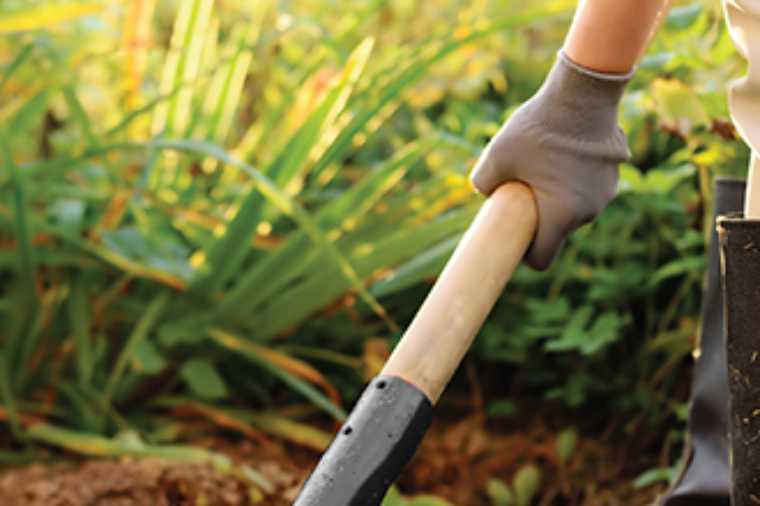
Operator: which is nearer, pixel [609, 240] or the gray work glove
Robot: The gray work glove.
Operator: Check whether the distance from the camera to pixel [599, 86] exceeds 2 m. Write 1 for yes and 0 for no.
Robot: 0
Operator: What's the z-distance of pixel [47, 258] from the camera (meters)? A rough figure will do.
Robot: 1.7 m.
